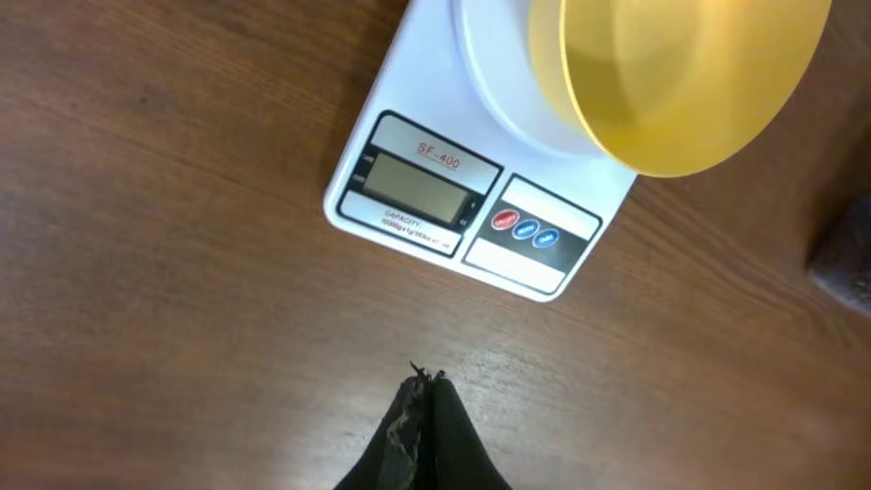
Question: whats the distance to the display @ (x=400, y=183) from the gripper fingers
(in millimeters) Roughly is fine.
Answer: approx. 138 mm

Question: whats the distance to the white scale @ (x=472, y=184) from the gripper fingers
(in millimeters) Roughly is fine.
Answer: approx. 147 mm

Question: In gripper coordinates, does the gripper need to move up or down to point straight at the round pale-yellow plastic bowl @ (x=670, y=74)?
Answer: up

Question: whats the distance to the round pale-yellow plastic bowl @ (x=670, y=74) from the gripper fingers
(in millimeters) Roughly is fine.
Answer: approx. 198 mm

